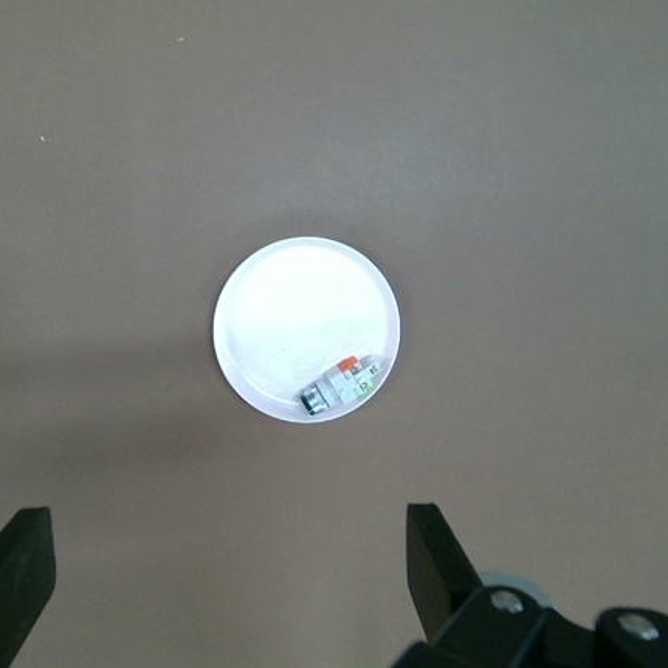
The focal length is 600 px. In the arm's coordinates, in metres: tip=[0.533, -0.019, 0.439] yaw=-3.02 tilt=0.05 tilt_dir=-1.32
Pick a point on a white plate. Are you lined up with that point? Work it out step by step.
White plate: pixel (306, 304)
Going straight down, the gripper lands at: (258, 327)
Offset right in the picture ~ 0.048 m
Offset up in the picture ~ 0.023 m
Picture right, in the arm's axes = (cos(yaw), sin(yaw)) = (cos(-3.02), sin(-3.02)) = (-0.993, -0.121)
Picture up, in the arm's axes = (-sin(yaw), cos(yaw)) = (0.121, -0.993)
Move = offset right * picture right + offset up * picture up = 0.048 * (-0.993, -0.121) + 0.023 * (0.121, -0.993) = (-0.045, -0.029) m
Target = tip + move = (0.533, -0.019) + (-0.045, -0.029) = (0.488, -0.048) m
Length of the move = sqrt((-0.045)**2 + (-0.029)**2) = 0.054 m
Lined up (within 0.02 m)? 0.054 >= 0.02, so no
